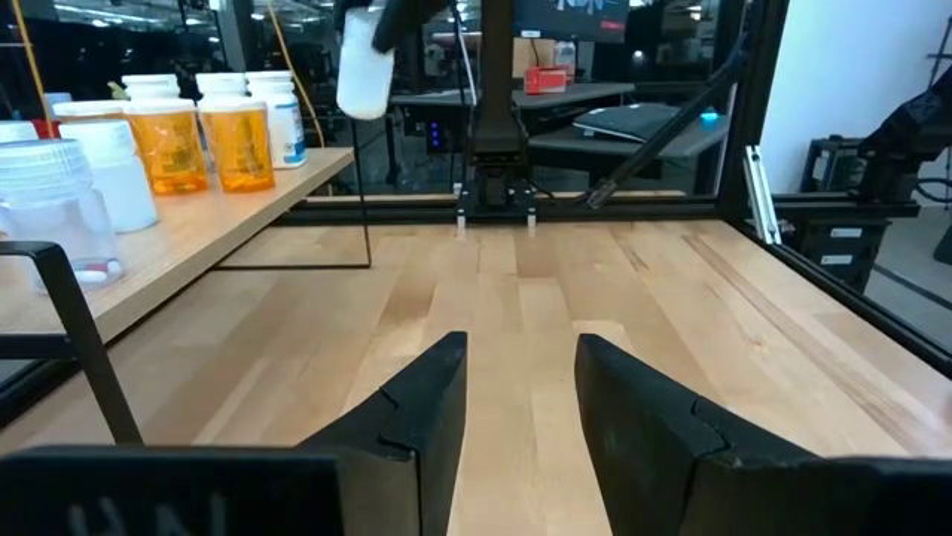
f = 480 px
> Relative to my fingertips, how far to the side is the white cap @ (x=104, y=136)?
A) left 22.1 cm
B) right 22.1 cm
A
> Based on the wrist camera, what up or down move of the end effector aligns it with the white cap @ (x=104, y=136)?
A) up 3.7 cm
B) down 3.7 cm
A
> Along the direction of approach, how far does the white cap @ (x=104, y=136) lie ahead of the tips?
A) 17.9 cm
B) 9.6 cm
A
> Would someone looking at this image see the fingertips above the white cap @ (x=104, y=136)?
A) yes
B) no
B
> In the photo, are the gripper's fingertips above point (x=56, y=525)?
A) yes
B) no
A
